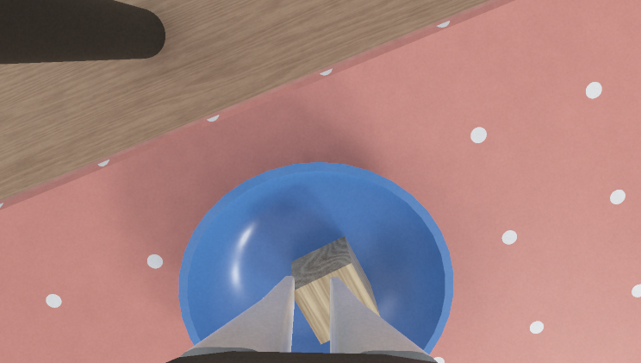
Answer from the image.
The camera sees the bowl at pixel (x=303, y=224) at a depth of 7 inches.
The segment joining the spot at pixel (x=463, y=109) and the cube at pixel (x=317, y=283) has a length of 3 inches.
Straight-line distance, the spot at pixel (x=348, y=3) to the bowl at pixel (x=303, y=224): 29 inches.
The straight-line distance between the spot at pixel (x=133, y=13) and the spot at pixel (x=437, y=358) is 27 inches.
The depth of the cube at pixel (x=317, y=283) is 6 inches.
